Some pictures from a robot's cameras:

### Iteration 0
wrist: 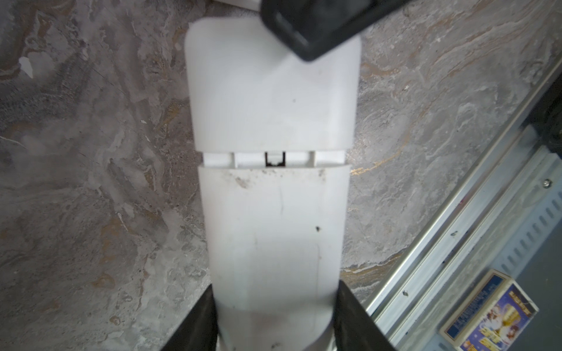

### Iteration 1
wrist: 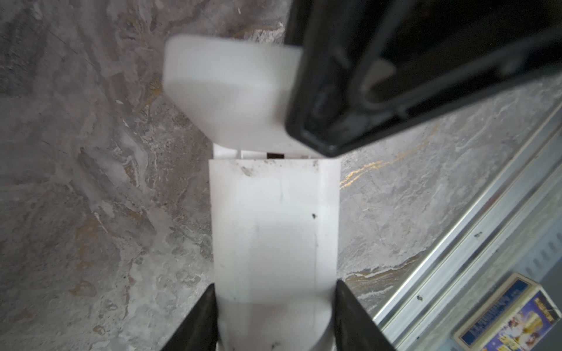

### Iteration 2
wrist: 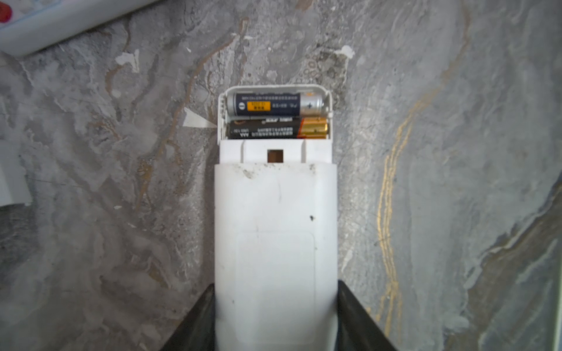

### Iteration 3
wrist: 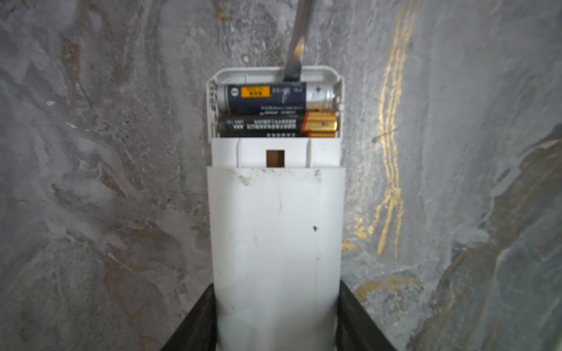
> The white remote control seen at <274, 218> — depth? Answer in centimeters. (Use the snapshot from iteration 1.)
It's 7.6 centimetres away.
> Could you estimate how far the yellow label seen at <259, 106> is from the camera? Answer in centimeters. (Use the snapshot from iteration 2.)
Looks like 8.9 centimetres.
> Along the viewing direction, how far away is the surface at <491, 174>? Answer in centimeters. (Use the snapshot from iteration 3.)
I'd say 8.6 centimetres.
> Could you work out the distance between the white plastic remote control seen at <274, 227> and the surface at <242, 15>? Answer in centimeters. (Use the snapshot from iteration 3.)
The distance is about 7.9 centimetres.
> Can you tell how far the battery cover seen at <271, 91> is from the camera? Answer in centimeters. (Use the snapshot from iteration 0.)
It's about 6.0 centimetres away.
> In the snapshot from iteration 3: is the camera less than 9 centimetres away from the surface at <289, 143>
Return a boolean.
True
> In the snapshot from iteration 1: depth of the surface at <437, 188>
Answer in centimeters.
Maybe 17.0 centimetres.
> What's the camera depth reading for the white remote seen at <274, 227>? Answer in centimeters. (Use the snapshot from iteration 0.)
It's 7.1 centimetres away.
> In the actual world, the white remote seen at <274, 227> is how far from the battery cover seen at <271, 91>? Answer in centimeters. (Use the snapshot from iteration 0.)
The distance is about 4.3 centimetres.
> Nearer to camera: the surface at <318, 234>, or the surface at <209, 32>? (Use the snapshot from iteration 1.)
The surface at <318, 234> is nearer.
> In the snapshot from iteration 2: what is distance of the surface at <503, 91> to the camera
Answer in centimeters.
About 11.7 centimetres from the camera.
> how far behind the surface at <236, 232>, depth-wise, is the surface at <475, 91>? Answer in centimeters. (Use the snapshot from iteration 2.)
About 3.5 centimetres.
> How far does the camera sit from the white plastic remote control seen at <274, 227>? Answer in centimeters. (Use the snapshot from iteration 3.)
I'd say 7.3 centimetres.
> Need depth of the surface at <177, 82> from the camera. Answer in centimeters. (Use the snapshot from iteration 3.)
Estimated at 8.4 centimetres.
